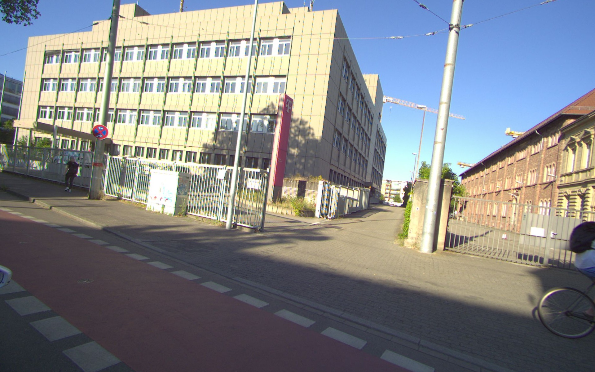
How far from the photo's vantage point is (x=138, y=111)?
148ft

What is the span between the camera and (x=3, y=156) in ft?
72.3

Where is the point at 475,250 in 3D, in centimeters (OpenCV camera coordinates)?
(722, 222, 1247)

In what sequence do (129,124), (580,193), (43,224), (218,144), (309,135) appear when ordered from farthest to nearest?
(129,124) → (218,144) → (309,135) → (580,193) → (43,224)

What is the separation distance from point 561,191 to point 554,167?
3478mm

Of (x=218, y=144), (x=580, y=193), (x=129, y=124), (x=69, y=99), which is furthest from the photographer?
(x=69, y=99)

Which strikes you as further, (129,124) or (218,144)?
(129,124)

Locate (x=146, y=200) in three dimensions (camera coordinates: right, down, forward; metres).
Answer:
(-6.77, 0.26, 13.57)

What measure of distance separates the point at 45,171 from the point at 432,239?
70.2 ft

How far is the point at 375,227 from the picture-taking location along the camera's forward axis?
16.5 m

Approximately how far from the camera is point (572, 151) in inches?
1077

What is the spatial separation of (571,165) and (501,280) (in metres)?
28.1

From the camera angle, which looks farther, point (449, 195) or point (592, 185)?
point (592, 185)

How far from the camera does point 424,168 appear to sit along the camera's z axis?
1351 cm

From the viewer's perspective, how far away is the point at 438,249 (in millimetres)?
10622

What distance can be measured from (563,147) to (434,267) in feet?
100

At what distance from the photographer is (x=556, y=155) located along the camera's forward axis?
30.2m

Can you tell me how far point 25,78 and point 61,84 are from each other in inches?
372

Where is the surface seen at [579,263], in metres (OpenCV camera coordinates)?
(3.86, 0.92, 4.21)

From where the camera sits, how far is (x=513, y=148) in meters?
44.0

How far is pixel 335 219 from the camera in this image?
58.9ft

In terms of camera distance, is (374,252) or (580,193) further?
(580,193)

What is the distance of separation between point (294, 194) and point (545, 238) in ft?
43.2
